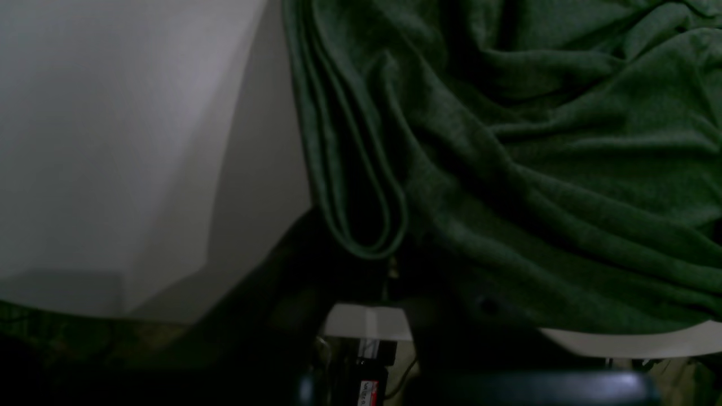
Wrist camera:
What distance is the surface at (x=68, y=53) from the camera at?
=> 109 millimeters
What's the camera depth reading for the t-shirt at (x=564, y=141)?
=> 141 millimeters
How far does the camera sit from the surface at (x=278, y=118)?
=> 127 millimeters
